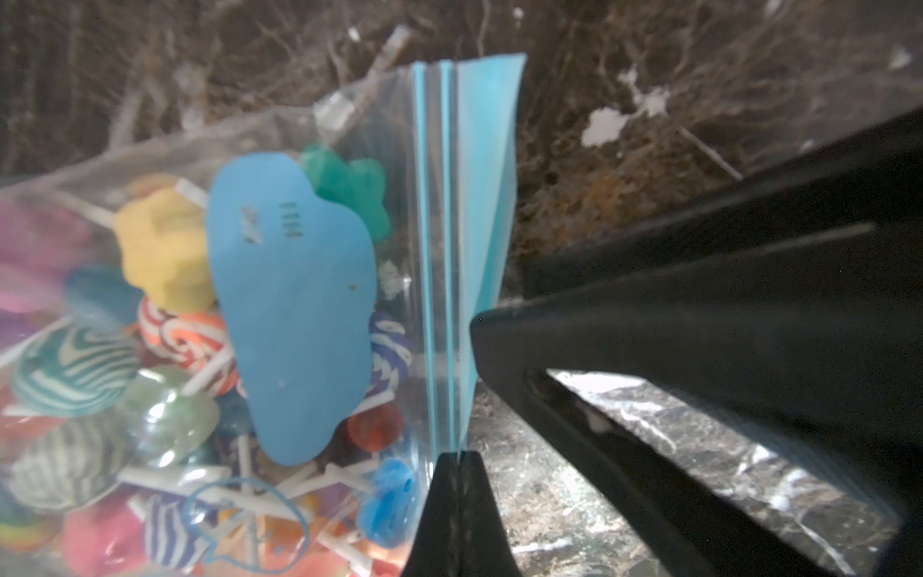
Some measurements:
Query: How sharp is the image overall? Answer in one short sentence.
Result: The image is rather soft and slightly blurry.
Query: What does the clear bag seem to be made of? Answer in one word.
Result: Plastic
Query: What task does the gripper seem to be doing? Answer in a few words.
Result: Grasping a bag of lollipops
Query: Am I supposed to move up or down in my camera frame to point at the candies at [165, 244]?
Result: Up
